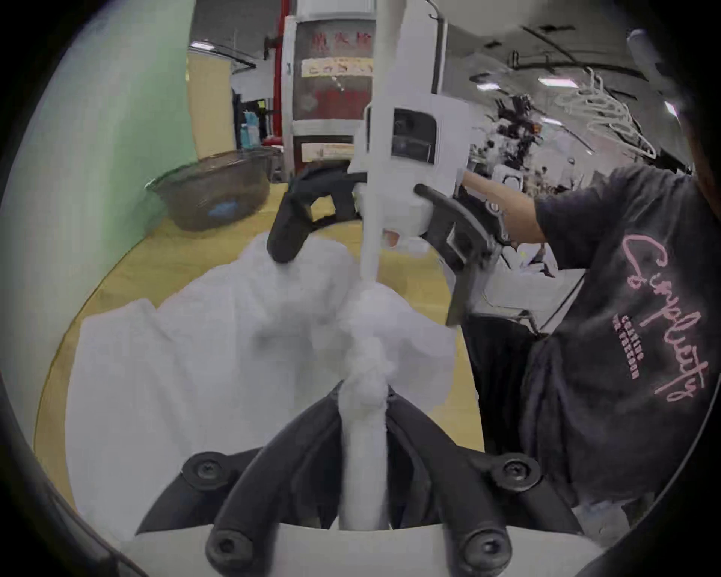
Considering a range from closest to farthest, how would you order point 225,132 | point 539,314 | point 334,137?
point 225,132
point 334,137
point 539,314

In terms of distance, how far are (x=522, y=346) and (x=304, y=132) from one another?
1.41 meters

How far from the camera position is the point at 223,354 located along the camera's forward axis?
0.20m

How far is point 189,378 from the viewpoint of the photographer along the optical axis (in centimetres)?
17.1

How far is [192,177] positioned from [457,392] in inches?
21.78

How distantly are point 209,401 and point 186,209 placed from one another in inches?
16.86

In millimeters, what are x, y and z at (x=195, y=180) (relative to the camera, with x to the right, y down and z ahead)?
(-331, -218, 306)

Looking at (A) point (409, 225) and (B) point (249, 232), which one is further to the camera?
(B) point (249, 232)

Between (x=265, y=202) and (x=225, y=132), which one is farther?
(x=225, y=132)

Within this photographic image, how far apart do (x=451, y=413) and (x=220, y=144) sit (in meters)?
1.23

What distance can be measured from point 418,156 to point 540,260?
1677 mm

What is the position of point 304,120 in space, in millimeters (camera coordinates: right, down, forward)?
(-331, -991, 966)

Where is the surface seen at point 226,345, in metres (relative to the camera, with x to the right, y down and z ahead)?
(-0.151, 0.063, 0.205)

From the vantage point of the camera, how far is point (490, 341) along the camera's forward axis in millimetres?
365

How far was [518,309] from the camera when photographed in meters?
1.28

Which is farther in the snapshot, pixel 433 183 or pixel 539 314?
pixel 539 314

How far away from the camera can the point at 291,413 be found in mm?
163

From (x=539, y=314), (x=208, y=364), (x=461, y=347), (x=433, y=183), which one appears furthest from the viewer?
(x=539, y=314)

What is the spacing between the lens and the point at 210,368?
0.606ft

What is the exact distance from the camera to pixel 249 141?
132.5 cm

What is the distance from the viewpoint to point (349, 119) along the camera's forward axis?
0.98 meters

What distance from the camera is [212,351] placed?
7.81 inches

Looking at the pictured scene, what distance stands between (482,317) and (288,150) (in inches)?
52.78
